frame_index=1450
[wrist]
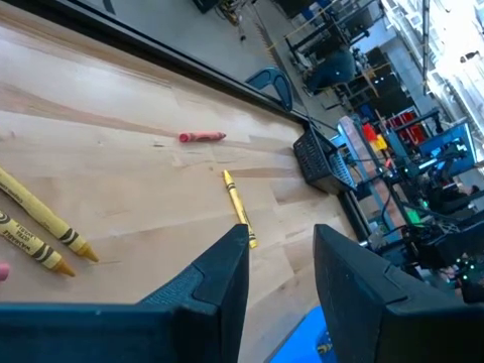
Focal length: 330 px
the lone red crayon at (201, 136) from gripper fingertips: 27.7 centimetres
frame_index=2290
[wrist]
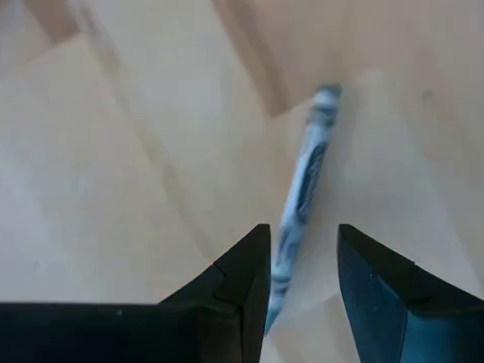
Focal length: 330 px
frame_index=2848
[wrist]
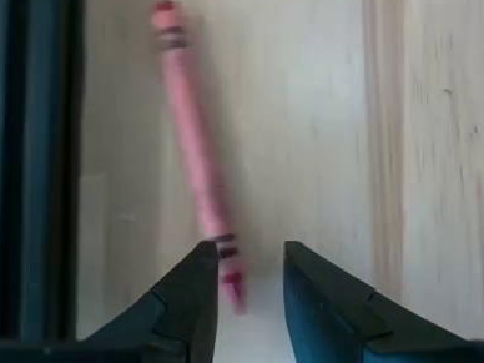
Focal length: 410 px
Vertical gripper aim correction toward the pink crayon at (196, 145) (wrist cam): Up
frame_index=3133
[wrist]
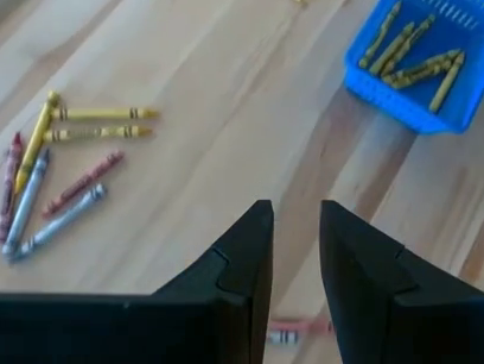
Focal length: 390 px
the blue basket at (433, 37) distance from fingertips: 35.1 centimetres
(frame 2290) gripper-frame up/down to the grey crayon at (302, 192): Up: 1.2 centimetres
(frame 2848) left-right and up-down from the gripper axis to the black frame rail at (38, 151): Left: 5.5 centimetres, up: 3.0 centimetres
